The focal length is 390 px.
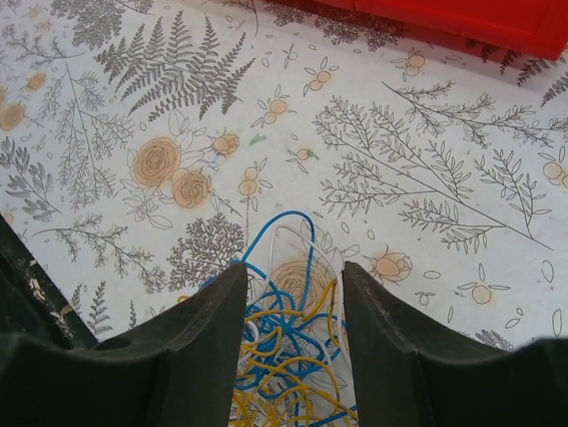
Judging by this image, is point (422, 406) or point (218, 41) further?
point (218, 41)

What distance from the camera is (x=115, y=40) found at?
35.1 cm

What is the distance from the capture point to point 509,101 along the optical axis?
0.728ft

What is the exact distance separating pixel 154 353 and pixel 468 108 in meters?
0.226

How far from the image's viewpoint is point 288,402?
0.682 feet

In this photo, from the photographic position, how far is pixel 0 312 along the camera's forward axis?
30.0 cm

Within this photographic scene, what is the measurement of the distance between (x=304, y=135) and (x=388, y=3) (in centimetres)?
9.2

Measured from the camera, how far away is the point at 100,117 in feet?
1.066

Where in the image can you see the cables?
(289, 354)

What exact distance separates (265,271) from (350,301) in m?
0.114

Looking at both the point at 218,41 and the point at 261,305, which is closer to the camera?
the point at 261,305

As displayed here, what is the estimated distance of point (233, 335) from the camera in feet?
0.385

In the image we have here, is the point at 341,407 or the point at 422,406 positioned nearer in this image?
the point at 422,406

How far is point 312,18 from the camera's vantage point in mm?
288

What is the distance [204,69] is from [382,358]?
27.7cm

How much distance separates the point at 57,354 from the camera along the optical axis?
40 mm

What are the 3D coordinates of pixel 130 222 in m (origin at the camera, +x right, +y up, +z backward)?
(-0.108, -0.006, -0.280)

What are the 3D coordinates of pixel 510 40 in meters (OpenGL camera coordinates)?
(0.120, 0.092, -0.204)
